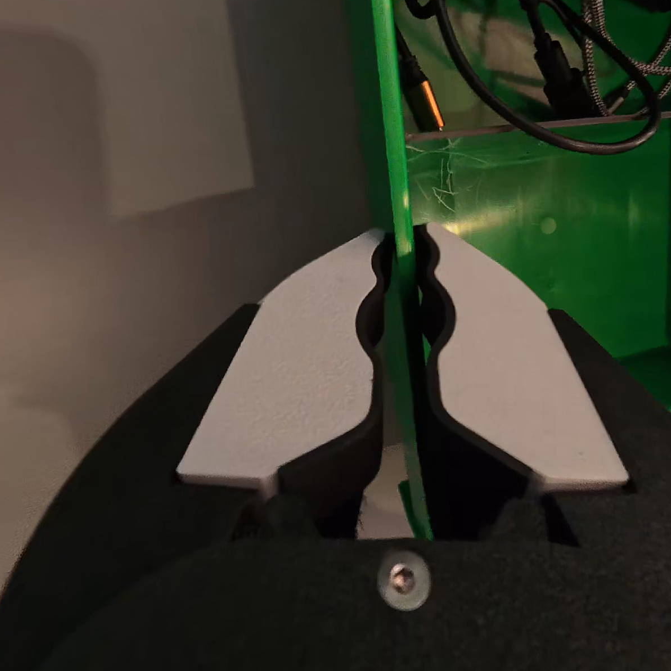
Work out which of the spot at pixel (589, 397) and the spot at pixel (1, 13) is closer to the camera.
spot at pixel (589, 397)
Please tell me whether the spot at pixel (452, 291) or the spot at pixel (666, 132) is farther from the camera.
spot at pixel (666, 132)
What is the distance between the spot at pixel (248, 243) and the spot at pixel (452, 291), measured point to point? I need it in cm. No need to be exact. Just the number.
13
What's the camera's distance to the spot at pixel (248, 243)? I need it in cm. No need to be exact. Just the number.
20
How far off is the spot at pixel (589, 397) from the spot at pixel (1, 13)? I need it in cm. No need to be exact. Just the number.
23
Is the spot at pixel (257, 104) further away from the camera than the spot at pixel (552, 257)? Yes or no?
No.
How far is the spot at pixel (552, 257) from the spot at pixel (666, 132)? I need it in cm. No need to be exact. Just the number.
10
